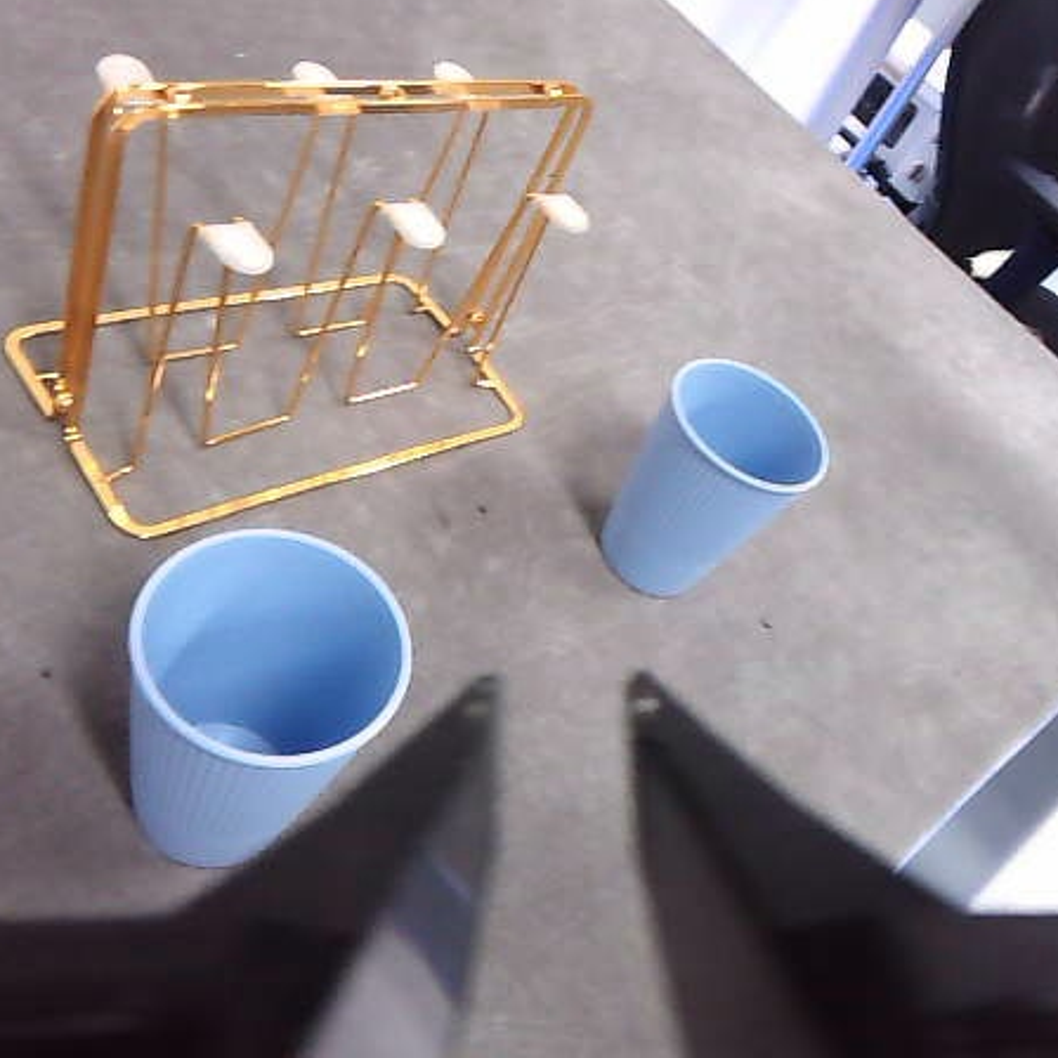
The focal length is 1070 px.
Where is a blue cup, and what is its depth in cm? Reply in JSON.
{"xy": [704, 497], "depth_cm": 47.9}
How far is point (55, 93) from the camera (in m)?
0.616
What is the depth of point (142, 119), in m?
0.368
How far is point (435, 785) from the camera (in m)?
0.099
